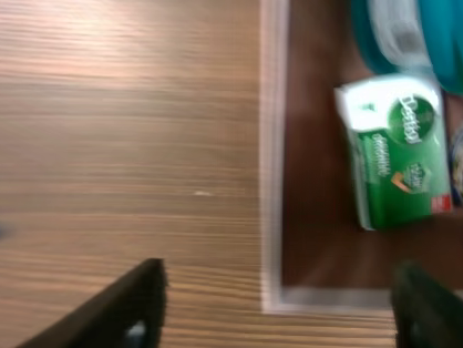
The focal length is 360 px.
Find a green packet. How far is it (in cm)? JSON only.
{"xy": [389, 104], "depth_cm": 19.9}
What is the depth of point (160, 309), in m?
0.092
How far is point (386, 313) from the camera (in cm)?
26.4
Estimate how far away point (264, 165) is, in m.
0.233
